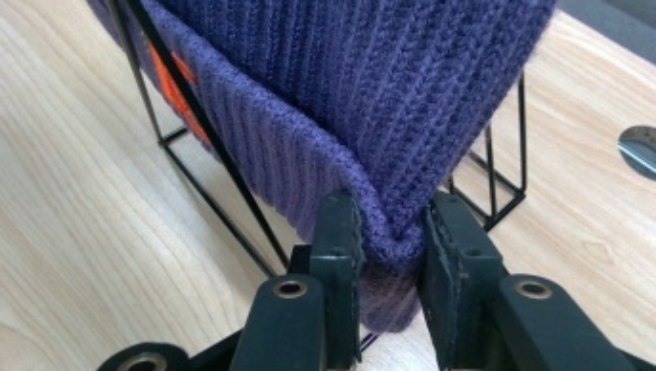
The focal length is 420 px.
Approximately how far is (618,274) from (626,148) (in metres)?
0.10

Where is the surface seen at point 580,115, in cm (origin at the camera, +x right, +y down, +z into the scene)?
(19.0, -5.3, 30.1)

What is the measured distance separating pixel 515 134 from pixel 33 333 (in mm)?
323

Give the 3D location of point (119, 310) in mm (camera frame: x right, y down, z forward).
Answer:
(-116, 70, 236)

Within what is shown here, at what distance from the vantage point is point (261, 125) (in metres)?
0.10

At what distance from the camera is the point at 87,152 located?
0.29 m

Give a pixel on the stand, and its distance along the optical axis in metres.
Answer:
(207,176), 0.279 metres

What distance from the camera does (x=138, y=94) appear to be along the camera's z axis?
0.32 metres

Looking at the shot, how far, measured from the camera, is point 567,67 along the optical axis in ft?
1.07

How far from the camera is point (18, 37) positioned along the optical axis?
1.147 feet

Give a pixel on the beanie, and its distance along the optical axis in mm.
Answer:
(379, 73), 80 mm

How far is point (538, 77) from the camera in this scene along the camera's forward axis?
0.32 m

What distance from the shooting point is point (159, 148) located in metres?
0.29

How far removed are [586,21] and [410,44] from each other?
57.24 inches

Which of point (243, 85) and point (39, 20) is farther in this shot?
point (39, 20)

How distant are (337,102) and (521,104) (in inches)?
9.76

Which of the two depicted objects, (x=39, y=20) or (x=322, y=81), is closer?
(x=322, y=81)

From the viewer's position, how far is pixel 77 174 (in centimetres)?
28.2

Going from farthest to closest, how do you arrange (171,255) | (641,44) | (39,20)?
(641,44) → (39,20) → (171,255)
